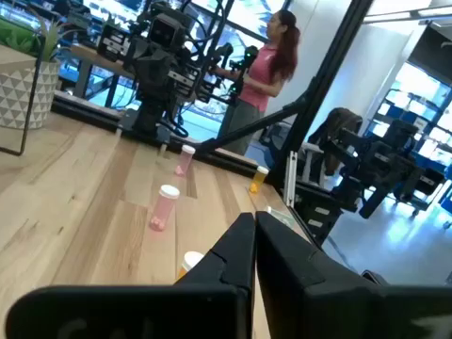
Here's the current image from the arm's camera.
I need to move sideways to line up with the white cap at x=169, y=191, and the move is 3 inches left.
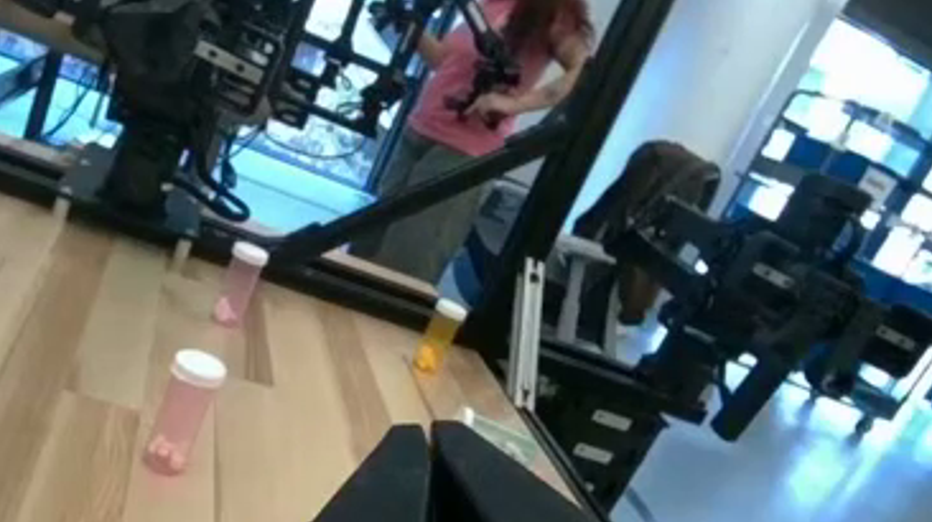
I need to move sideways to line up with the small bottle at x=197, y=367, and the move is 3 inches left.
